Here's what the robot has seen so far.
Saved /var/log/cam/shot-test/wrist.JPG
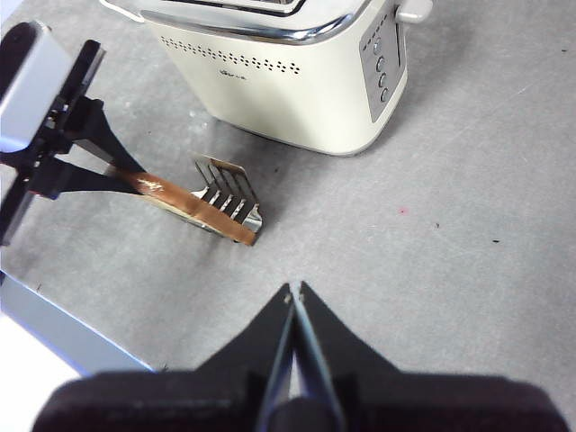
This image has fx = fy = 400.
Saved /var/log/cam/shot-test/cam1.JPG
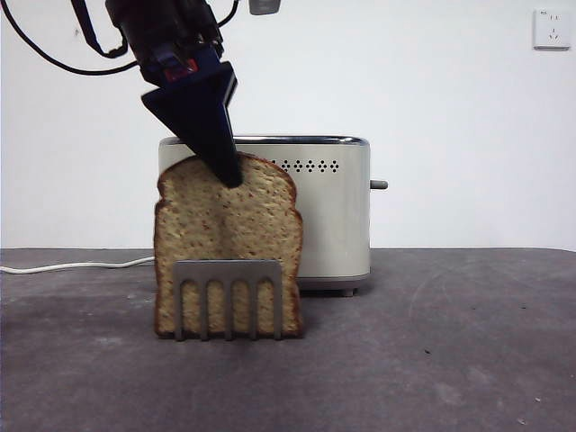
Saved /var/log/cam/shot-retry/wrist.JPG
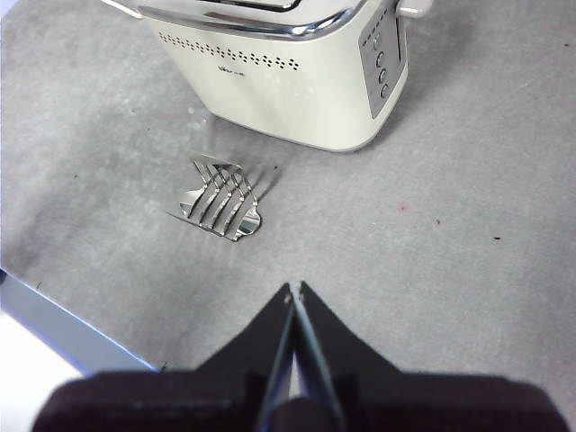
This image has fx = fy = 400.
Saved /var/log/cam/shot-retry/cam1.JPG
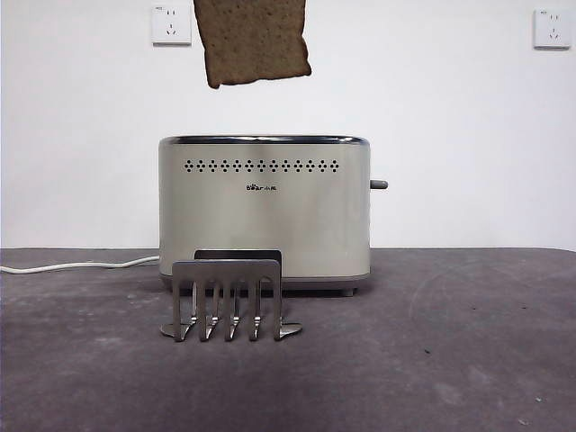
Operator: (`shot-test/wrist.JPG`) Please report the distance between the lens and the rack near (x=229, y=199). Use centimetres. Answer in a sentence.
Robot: The depth of the rack near (x=229, y=199) is 48.8 cm.
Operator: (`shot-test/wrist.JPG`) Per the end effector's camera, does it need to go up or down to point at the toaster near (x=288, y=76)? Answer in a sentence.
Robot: For the jaws to point directly at the toaster near (x=288, y=76), the camera frame direction is up.
